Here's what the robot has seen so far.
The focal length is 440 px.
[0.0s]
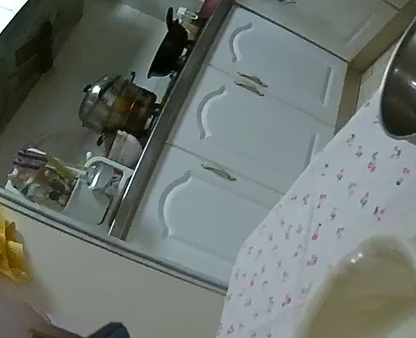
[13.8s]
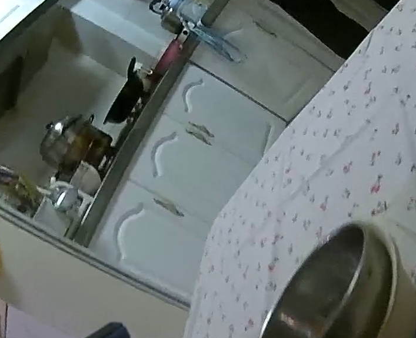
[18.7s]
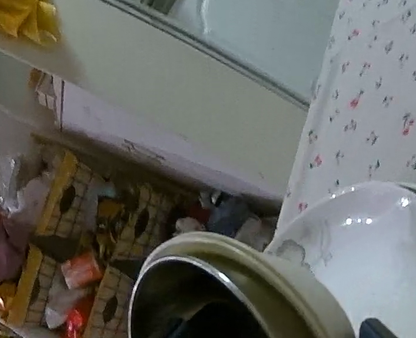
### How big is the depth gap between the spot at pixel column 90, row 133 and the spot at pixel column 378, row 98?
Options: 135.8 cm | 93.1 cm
93.1 cm

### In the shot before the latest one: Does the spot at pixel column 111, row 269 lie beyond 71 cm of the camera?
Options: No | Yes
Yes

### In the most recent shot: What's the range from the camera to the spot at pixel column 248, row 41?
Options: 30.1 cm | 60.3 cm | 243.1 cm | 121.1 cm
121.1 cm

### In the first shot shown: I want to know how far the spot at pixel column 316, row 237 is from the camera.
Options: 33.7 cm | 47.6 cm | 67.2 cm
33.7 cm

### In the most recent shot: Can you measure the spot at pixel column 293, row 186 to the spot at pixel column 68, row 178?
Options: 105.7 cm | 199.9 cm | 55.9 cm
105.7 cm

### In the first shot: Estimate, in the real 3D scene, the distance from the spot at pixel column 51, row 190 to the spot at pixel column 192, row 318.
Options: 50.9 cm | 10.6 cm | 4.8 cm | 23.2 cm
50.9 cm

